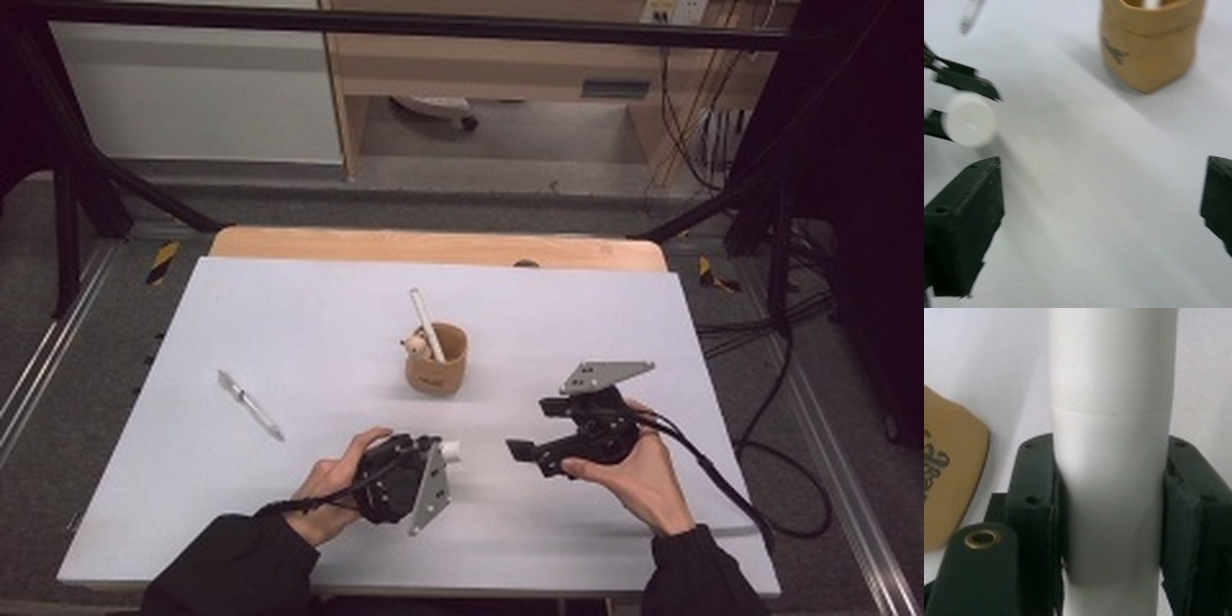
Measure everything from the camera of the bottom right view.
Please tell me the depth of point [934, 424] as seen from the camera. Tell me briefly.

About 19.0 cm from the camera.

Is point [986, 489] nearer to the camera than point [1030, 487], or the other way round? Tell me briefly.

I'd say point [1030, 487].

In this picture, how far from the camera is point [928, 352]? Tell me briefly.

About 29.1 cm.

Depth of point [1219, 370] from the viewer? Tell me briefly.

It's roughly 15.7 cm from the lens.

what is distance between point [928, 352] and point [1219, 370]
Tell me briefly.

Roughly 20.9 cm.

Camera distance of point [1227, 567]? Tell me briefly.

7.4 cm from the camera.

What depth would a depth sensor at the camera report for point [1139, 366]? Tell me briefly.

Looks like 7.2 cm.

